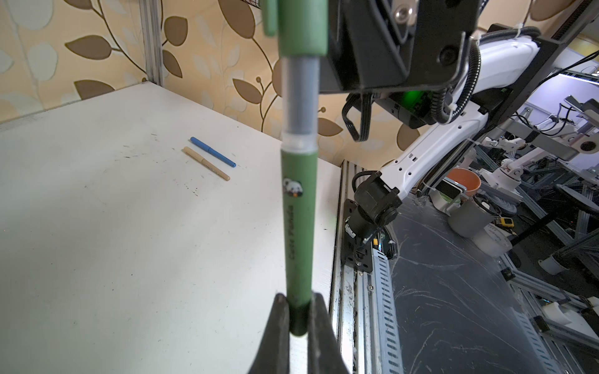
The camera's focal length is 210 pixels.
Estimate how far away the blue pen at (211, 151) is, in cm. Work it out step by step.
Real size ≈ 13.9 cm
Opposite edges: (190, 138), (235, 165)
Size in the image = √((235 - 190)² + (165 - 138)²) = 52 px
Distance = focal length · real size / size in the image = 210 · 13.9 / 52 = 56.1 cm
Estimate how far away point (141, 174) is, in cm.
42.7
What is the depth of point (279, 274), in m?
0.38
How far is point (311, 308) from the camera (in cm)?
8.2
